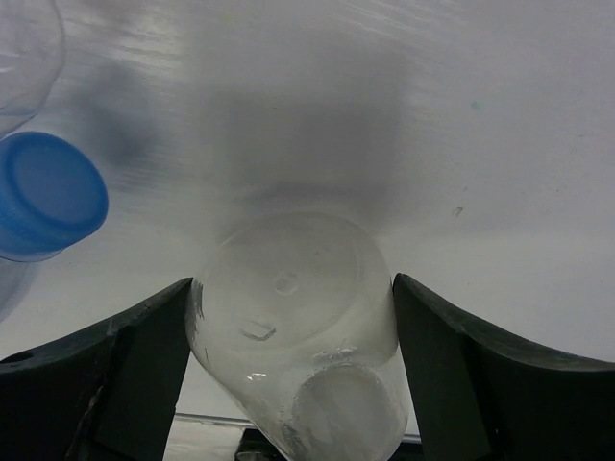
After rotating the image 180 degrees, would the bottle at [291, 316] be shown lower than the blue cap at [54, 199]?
No
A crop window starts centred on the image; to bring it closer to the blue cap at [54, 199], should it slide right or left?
Left
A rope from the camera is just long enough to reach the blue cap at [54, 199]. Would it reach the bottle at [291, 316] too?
No
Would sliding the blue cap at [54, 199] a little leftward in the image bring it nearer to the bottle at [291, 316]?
No
